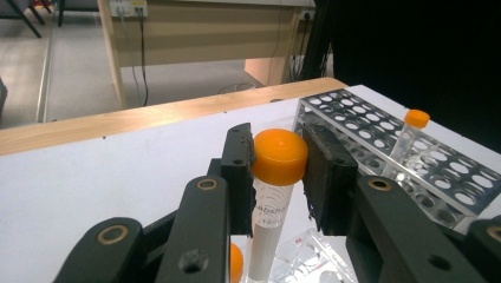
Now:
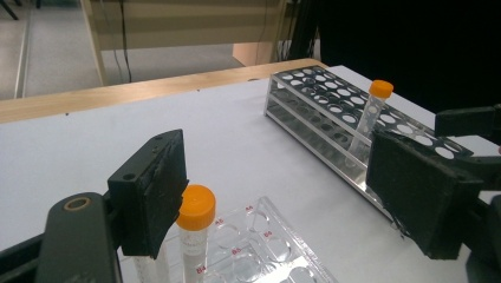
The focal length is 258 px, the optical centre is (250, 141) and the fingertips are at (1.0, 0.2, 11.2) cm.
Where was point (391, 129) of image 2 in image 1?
[425, 155]
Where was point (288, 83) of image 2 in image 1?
[317, 107]
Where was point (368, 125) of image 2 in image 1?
[401, 152]
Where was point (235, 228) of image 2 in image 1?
[287, 260]
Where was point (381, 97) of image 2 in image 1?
[417, 126]
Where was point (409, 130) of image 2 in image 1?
[443, 157]
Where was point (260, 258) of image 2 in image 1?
out of view
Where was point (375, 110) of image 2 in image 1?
[407, 136]
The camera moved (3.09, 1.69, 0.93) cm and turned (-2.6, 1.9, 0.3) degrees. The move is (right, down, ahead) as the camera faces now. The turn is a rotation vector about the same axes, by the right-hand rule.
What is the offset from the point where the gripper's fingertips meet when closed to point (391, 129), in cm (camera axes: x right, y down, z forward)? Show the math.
Same point in image 1: (425, 155)
Lens distortion: small
Without the rotation = (425, 155) rotated by (2.6, -1.9, -0.3) degrees = (413, 142)
Shift in x = 413 - 391 = 22 px
Pixels from centre = 413 - 250 = 163 px
Depth = (focal length * move right - pixels from centre * move ahead) / shift = (258 * 3.09 - 163 * 0.93) / 22 = (797.22 - 151.59) / 22 = 645.63 / 22 = 29.3 cm
Right of the camera: about 16.2 cm
Down from the camera: about -1.4 cm
From the fingertips = (right, down, depth) - fingertips = (16.2, -1.4, 29.3) - (1.0, 0.2, 11.2) = (15.2, -1.6, 18.1) cm
Would the fingertips close on that exact spot? no
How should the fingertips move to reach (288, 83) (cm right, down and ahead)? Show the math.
Same point in image 1: (317, 107)
Lens distortion: small
Without the rotation = (317, 107) rotated by (2.6, -1.9, -0.3) degrees = (308, 95)
Shift in x = 308 - 288 = 20 px
Pixels from centre = 308 - 250 = 58 px
Depth = (focal length * move right - pixels from centre * move ahead) / shift = (258 * 3.09 - 58 * 0.93) / 20 = (797.22 - 53.94) / 20 = 743.28 / 20 = 37.2 cm
Right of the camera: about 5.6 cm
Down from the camera: about -8.5 cm
From the fingertips = (right, down, depth) - fingertips = (5.6, -8.5, 37.2) - (1.0, 0.2, 11.2) = (4.6, -8.7, 26.0) cm
Would the fingertips close on that exact spot? no
